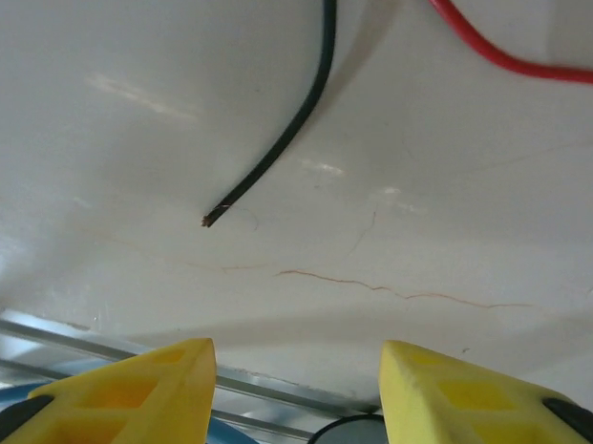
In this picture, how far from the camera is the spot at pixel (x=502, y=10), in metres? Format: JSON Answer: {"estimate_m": 0.088}
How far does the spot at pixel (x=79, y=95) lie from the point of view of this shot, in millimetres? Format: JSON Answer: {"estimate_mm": 100}
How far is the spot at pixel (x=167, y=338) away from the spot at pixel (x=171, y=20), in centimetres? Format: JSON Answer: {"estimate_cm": 12.2}
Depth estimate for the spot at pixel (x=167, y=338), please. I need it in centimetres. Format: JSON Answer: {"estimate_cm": 15.8}
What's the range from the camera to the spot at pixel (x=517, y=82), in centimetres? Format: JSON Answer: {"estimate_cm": 9.7}
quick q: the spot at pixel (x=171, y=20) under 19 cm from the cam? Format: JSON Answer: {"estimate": true}
